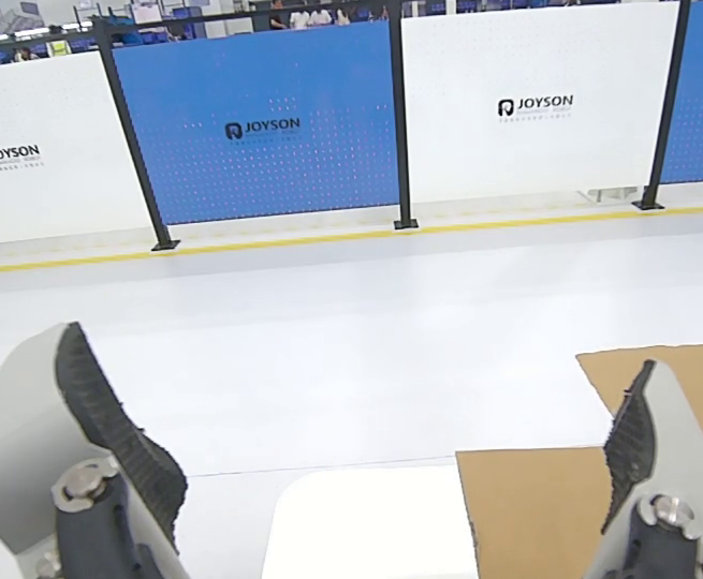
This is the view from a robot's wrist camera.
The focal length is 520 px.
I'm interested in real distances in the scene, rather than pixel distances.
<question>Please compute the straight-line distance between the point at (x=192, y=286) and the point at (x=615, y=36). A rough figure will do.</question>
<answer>roughly 96 inches</answer>
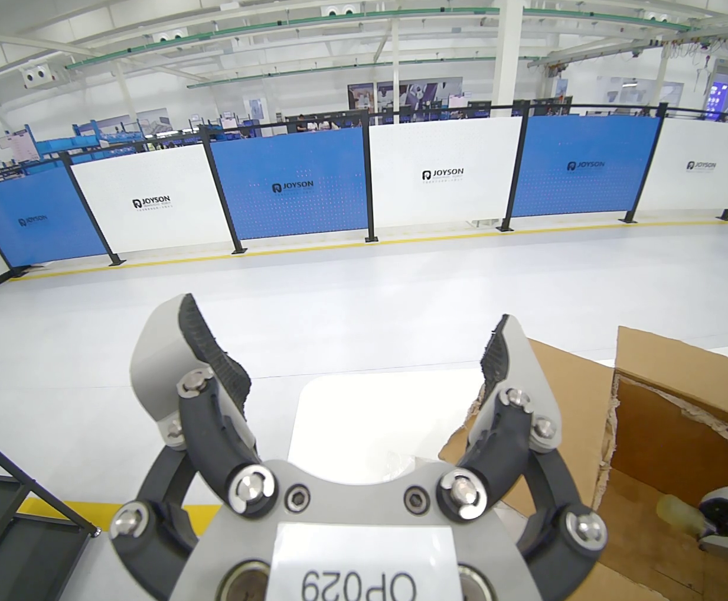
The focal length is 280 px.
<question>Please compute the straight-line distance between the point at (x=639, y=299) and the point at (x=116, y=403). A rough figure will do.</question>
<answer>roughly 125 inches</answer>
